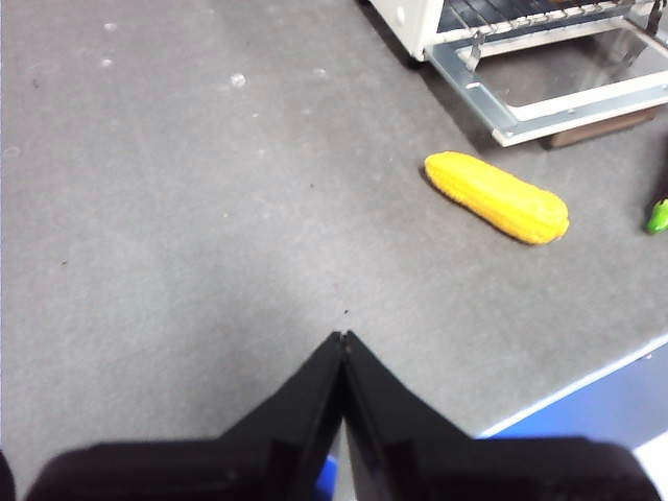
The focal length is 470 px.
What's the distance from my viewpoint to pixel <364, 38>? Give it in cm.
58.3 cm
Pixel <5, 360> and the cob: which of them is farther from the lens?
the cob
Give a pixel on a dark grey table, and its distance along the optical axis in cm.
<189, 209>, 42.5 cm
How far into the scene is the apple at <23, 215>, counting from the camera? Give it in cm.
No apple in view, so I can't say.
